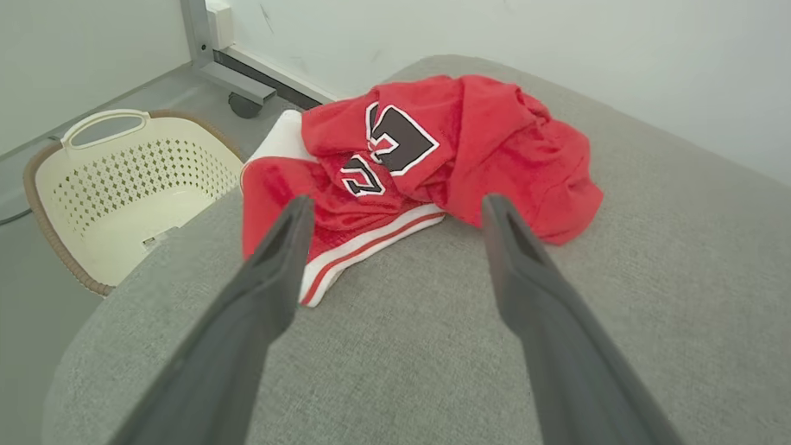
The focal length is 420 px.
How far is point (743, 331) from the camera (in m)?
0.253
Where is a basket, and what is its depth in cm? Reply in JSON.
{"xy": [117, 187], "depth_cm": 63.0}
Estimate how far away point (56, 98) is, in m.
0.658
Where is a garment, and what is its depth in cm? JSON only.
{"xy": [397, 155], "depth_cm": 25.9}
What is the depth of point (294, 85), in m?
0.870
